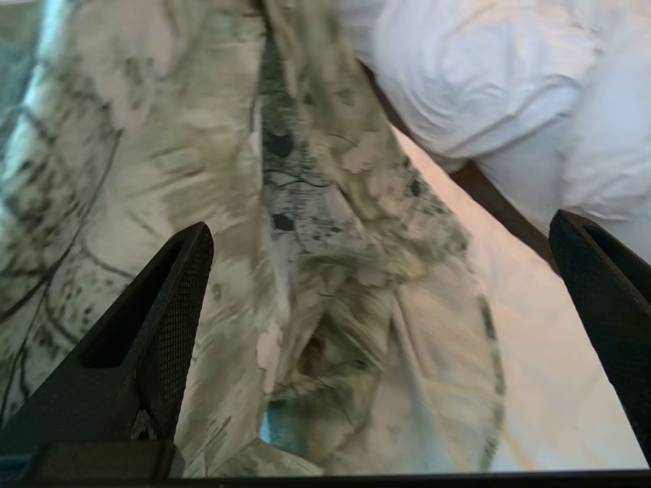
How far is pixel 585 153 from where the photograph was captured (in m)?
0.822

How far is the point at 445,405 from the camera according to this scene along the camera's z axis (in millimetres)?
338

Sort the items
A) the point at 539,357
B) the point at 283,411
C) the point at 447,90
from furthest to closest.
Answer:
the point at 447,90 > the point at 539,357 > the point at 283,411

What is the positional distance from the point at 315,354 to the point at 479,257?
0.774ft

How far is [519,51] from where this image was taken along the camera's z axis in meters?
0.923

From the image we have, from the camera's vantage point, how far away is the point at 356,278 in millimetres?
359

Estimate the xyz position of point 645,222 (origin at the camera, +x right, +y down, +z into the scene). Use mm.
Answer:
(621, -42, 817)

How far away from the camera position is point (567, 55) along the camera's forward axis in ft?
2.933

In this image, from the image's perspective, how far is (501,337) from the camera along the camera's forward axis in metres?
0.409

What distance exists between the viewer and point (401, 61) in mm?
1099

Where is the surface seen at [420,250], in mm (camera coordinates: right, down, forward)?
(96, 6, 440)

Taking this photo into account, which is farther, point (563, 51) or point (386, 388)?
point (563, 51)

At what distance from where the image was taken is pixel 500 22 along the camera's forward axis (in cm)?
96.8

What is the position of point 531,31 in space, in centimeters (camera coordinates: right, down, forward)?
(45.3, -46.8, 94.1)

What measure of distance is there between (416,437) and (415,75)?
955mm

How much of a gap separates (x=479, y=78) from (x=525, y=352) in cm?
74.4

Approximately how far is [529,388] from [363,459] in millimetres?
173

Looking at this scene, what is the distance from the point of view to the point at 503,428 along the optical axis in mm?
344

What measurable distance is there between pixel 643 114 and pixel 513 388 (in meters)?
0.688

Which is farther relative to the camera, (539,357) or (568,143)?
(568,143)

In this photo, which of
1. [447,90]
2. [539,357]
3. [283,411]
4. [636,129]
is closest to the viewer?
[283,411]

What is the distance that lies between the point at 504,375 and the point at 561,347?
90 millimetres
